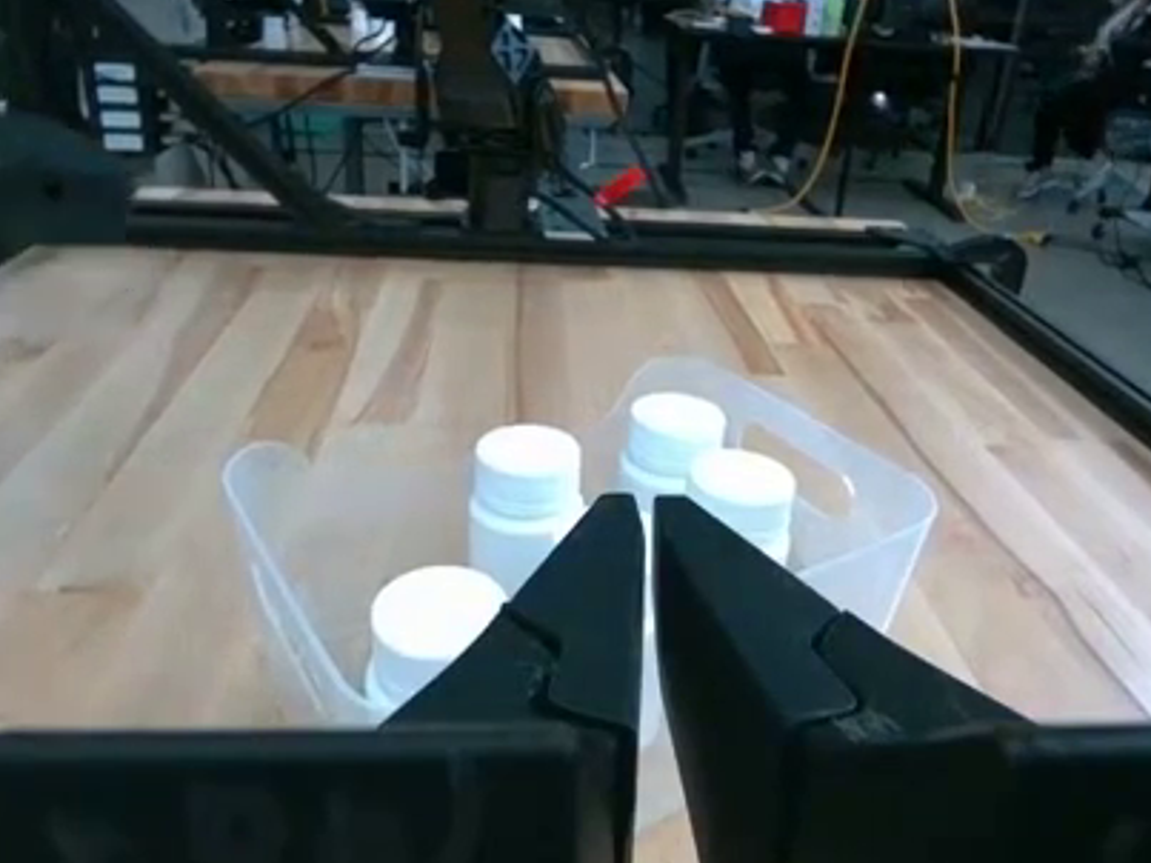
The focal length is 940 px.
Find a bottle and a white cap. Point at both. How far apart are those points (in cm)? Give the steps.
Bottle: pixel (744, 487), depth ≈ 30.2 cm
White cap: pixel (529, 458), depth ≈ 31.1 cm
Difference in the image plane ≈ 7.0 cm
Depth difference = 31.1 - 30.2 = 0.9 cm
Distance = sqrt(difference in the image plane^2 + depth difference^2) = sqrt(7.0^2 + 0.9^2) = 7.1 cm
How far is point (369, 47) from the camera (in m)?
1.78
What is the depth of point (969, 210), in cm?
433.4
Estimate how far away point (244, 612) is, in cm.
34.9
